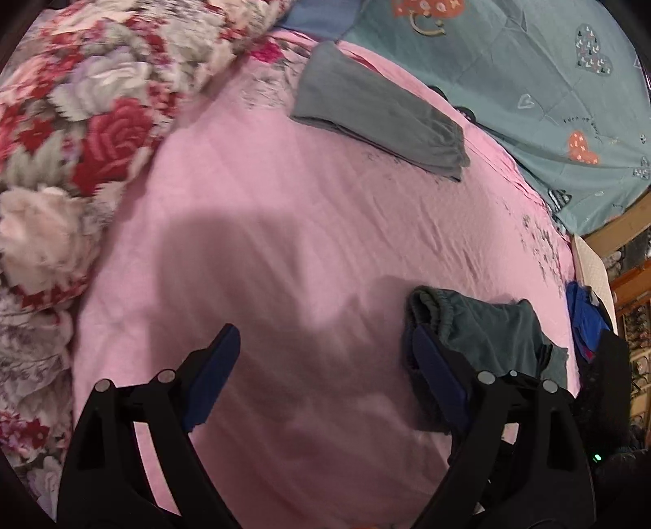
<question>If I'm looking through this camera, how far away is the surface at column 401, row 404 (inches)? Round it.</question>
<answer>around 7 in</answer>
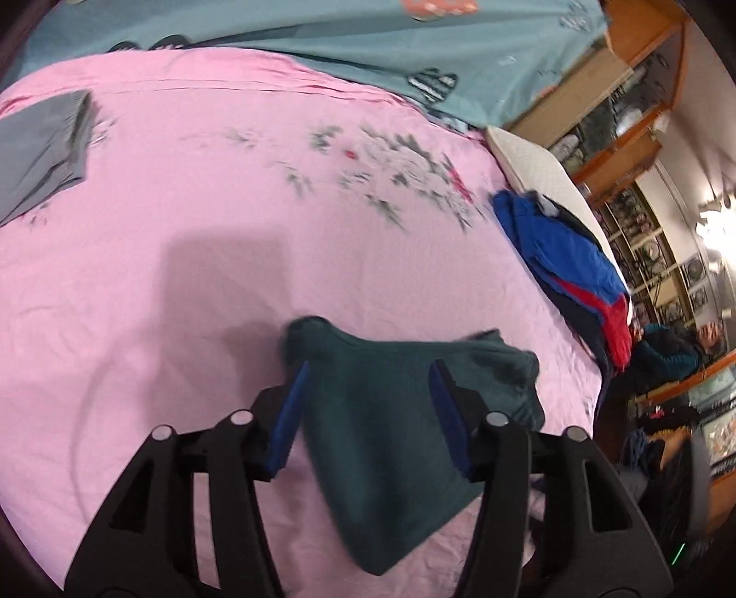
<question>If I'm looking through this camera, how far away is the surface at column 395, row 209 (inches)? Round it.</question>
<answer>around 13 in</answer>
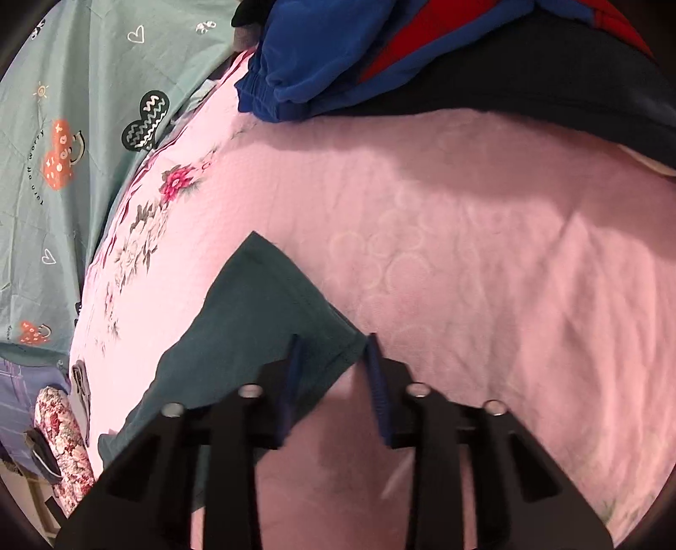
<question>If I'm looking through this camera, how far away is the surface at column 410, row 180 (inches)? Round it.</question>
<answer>around 6 in</answer>
